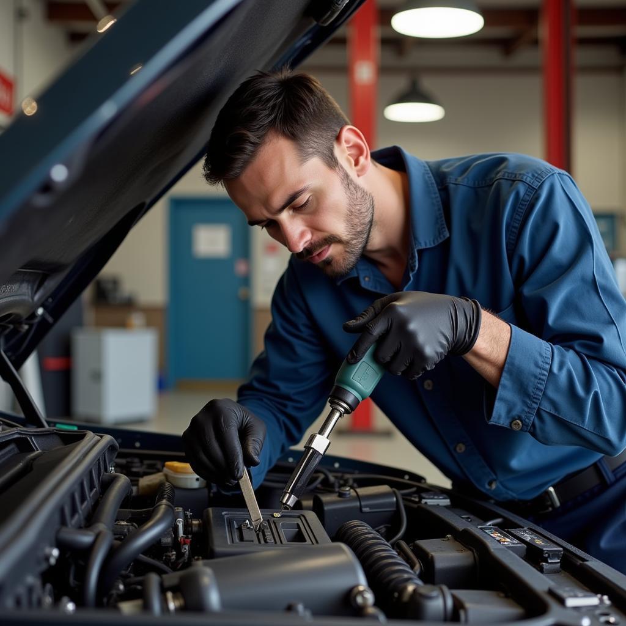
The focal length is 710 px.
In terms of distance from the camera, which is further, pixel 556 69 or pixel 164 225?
pixel 164 225

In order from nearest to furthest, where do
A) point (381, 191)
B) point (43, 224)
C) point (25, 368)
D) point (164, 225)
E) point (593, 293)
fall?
point (43, 224) → point (593, 293) → point (381, 191) → point (25, 368) → point (164, 225)

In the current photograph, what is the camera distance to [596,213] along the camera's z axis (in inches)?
331

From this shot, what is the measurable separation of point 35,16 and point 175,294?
3.24 metres

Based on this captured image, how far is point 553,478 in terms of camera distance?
1.21 m

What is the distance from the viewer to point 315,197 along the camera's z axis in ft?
3.78

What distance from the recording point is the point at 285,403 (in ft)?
4.64

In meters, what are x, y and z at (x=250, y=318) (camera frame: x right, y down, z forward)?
(-0.73, 0.07, 8.30)

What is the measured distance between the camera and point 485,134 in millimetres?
8328

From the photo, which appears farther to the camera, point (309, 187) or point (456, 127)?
point (456, 127)

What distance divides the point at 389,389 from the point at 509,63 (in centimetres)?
804

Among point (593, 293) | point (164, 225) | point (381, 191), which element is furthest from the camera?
point (164, 225)

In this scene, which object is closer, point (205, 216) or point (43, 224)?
point (43, 224)

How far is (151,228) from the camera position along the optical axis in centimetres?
827

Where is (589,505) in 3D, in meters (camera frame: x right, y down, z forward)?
(0.47, 0.32, 1.21)

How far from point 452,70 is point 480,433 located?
791 centimetres

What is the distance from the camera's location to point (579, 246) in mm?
1058

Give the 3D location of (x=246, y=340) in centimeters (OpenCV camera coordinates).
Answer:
(-77, 32, 833)

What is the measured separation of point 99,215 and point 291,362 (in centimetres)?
52

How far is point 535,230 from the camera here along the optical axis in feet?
3.60

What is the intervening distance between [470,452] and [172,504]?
505mm

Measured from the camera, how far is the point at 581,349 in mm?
1002

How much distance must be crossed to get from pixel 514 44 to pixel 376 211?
24.9 ft
